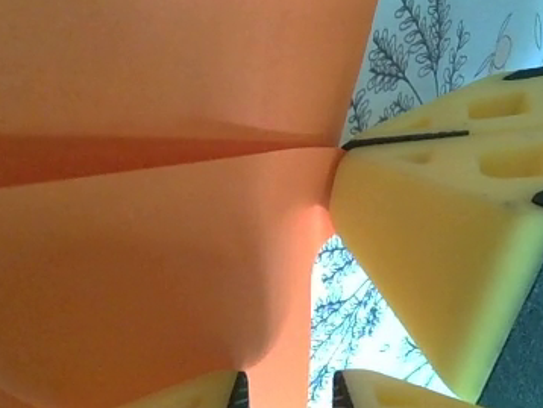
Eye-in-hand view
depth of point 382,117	121 mm
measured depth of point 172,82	75 mm
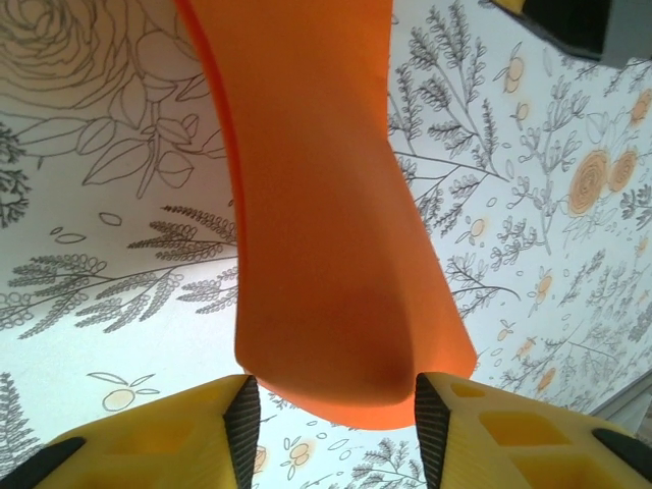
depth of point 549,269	244 mm
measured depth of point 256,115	98 mm
